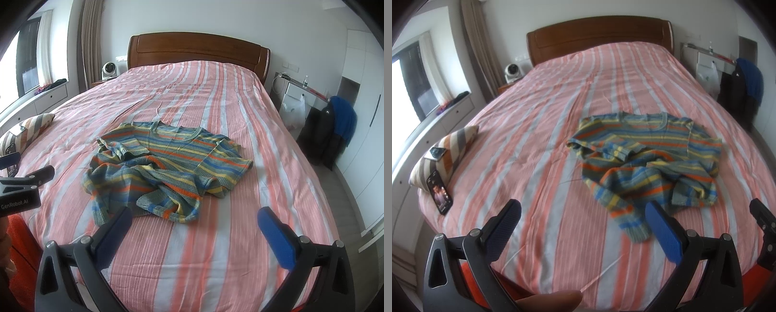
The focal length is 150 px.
real distance point (588, 140) to the wooden headboard seen at (598, 31):
1519 millimetres
distance point (678, 129) to the small striped knit sweater seen at (651, 158):
183 millimetres
depth excess of the wooden headboard seen at (598, 31) over the small striped knit sweater seen at (651, 158):
845 millimetres
the pink striped bed seen at (541, 134) depth (from camera):
452 millimetres
dist the pink striped bed seen at (541, 134) to the sleeve cuff seen at (637, 231):
380 millimetres
